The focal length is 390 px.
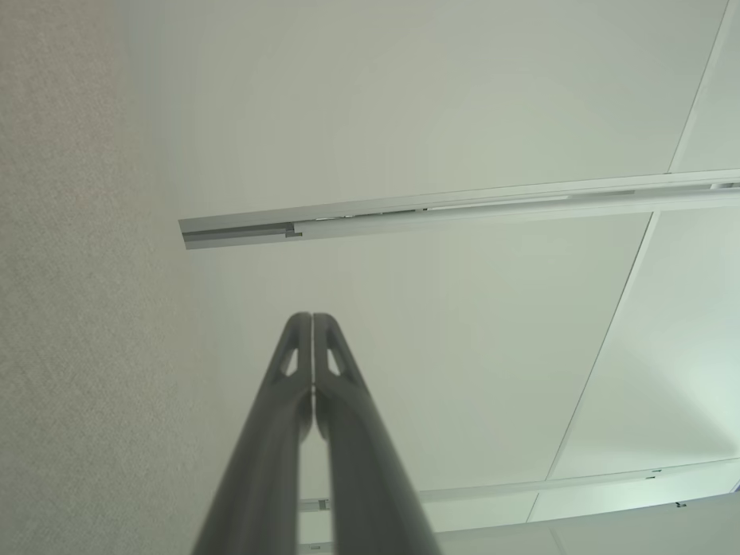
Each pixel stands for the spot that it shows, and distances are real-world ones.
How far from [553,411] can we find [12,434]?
0.913 metres

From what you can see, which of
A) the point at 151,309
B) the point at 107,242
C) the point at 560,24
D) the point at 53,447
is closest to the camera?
the point at 53,447

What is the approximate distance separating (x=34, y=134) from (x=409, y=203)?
45.1 cm

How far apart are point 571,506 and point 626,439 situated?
0.266m

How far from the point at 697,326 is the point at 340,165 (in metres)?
0.714

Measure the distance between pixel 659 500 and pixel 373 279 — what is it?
1067 mm

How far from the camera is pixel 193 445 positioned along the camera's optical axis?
378 millimetres

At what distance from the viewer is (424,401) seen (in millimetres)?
805

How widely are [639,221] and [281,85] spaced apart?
56.1 cm

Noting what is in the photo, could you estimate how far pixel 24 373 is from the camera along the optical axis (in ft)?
0.546

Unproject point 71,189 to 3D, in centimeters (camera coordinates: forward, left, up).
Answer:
(21.4, 18.1, 5.3)

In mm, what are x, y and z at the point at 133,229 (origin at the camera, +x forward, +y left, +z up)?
(292, 189, 38)

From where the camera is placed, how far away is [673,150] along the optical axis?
575 mm

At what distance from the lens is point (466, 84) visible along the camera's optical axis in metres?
0.491

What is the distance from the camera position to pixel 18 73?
0.577 feet

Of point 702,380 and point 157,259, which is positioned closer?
point 157,259

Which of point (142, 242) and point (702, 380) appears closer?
point (142, 242)

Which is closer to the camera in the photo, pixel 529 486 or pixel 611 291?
pixel 611 291

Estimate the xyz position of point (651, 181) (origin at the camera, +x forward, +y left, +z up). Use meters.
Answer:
(0.598, -0.396, 0.136)

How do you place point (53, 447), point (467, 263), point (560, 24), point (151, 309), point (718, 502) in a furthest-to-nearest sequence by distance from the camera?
point (718, 502)
point (467, 263)
point (560, 24)
point (151, 309)
point (53, 447)

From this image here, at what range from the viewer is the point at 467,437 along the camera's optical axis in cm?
88.5

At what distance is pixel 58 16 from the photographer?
0.702 feet

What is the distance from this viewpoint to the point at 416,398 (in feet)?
2.616
